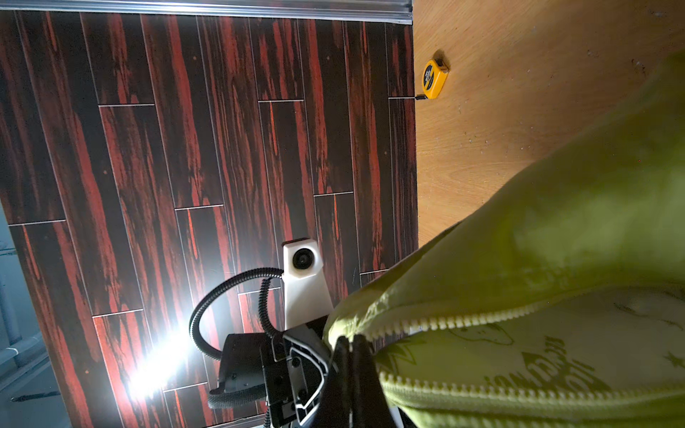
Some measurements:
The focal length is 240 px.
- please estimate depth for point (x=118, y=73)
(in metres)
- 0.525 metres.
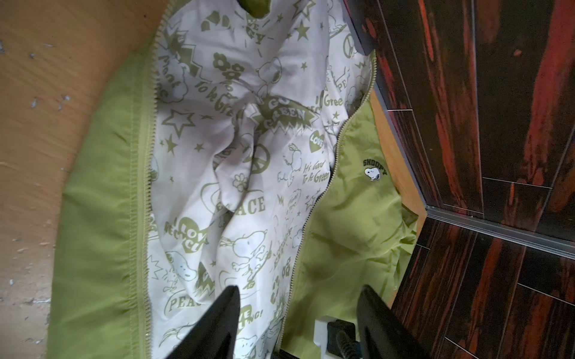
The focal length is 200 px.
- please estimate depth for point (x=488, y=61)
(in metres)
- 0.293 metres.
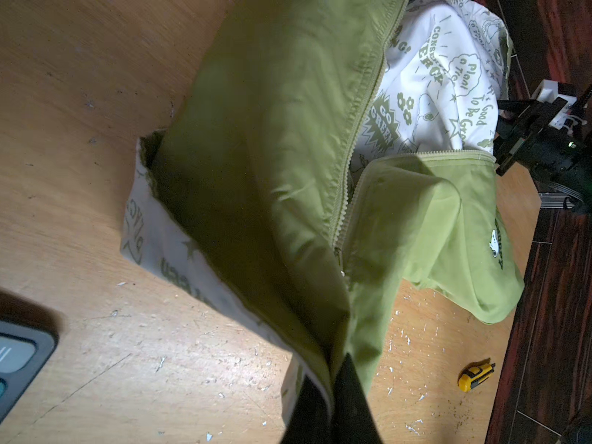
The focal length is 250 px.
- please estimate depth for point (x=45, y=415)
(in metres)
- 0.180 metres.
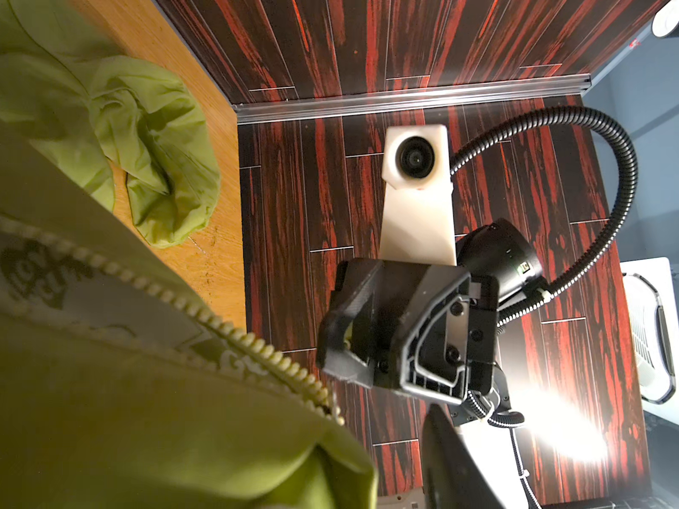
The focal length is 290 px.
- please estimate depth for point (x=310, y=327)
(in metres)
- 0.717 metres.
